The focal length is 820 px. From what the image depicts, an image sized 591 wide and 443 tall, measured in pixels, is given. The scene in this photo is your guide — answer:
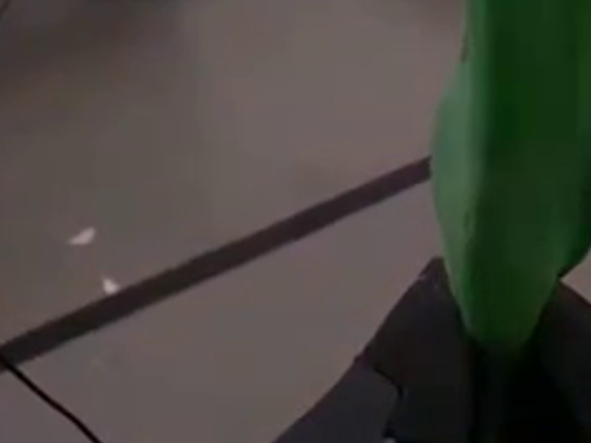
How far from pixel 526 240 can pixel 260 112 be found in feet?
7.060

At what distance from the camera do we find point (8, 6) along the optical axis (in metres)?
2.740

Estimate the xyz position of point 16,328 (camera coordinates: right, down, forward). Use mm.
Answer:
(-552, 211, 1759)

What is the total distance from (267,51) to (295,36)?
0.109 meters

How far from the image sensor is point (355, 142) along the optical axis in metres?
2.079

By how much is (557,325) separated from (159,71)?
239.0cm

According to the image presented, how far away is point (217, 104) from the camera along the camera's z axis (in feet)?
7.405

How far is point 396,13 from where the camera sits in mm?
2520

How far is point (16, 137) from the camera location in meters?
2.232

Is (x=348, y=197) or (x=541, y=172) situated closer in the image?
(x=541, y=172)

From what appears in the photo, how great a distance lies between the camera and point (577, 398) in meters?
0.069

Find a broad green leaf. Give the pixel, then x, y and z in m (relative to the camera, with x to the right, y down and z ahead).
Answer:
[567,6], at (0.025, -0.020, 0.072)

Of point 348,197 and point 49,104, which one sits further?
point 49,104

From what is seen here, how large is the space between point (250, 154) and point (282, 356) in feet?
2.088

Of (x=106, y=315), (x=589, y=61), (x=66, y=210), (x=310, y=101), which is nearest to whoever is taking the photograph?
(x=589, y=61)

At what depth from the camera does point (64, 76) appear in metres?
2.423

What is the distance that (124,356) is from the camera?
167.7 cm

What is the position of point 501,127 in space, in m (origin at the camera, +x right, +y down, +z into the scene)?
(0.020, -0.009, 0.078)
